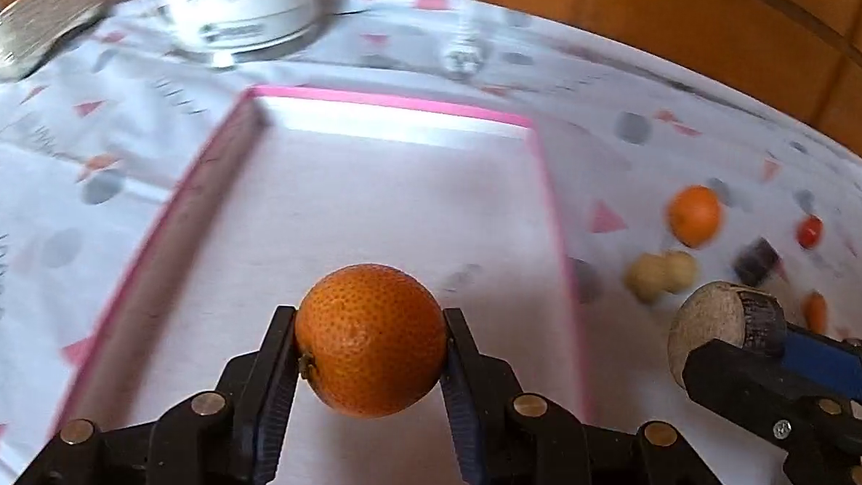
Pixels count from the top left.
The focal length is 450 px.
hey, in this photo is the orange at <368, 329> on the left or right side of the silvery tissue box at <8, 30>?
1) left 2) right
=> 2)
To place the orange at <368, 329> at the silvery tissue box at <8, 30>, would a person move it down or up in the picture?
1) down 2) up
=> 2)
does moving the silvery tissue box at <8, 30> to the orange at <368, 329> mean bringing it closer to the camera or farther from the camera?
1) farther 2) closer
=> 2)
